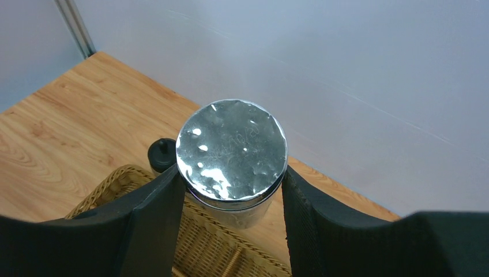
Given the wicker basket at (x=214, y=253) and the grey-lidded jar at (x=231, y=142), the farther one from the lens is the wicker basket.
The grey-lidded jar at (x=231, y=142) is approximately 6 cm in width.
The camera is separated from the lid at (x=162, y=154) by 44 cm.
